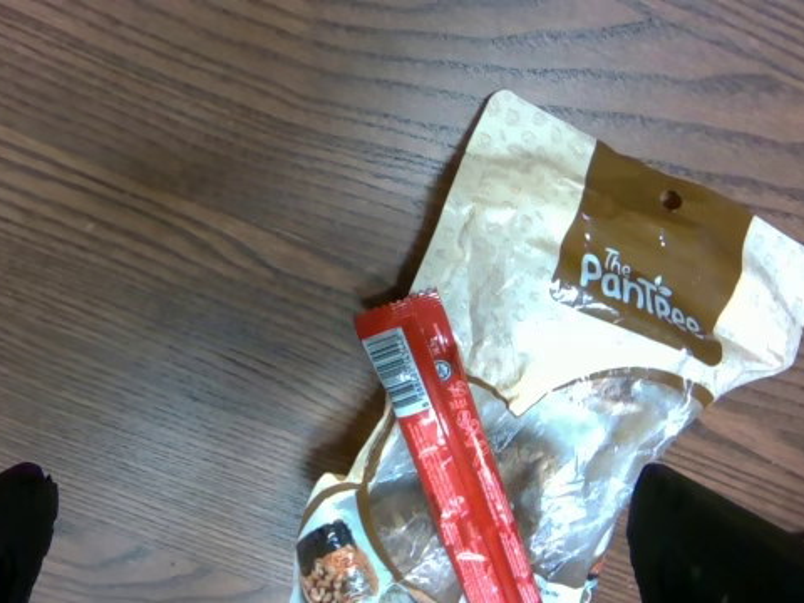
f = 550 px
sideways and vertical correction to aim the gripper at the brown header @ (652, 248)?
The in-plane displacement between the gripper axis and the brown header @ (652, 248) amounts to 11.5 centimetres to the right and 0.5 centimetres up.
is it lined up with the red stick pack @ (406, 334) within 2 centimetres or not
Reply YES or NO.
NO.
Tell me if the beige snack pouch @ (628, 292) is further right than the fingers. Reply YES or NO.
YES.
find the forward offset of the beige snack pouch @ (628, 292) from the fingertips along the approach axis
Projected onto the approach axis, the distance from the fingertips to the beige snack pouch @ (628, 292) comes to 10.3 centimetres.
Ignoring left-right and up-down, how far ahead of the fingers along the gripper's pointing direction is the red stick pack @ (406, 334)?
The along-axis distance from the fingertips to the red stick pack @ (406, 334) works out to 10.5 centimetres.
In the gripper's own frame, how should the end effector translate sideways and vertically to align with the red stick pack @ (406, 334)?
The sideways and vertical offset from the gripper's axis to the red stick pack @ (406, 334) is 2.8 centimetres to the right and 2.7 centimetres down.
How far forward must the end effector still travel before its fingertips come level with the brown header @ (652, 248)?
Counting only the direction the gripper points, the brown header @ (652, 248) is ahead of the jaw tips by 11.2 centimetres.
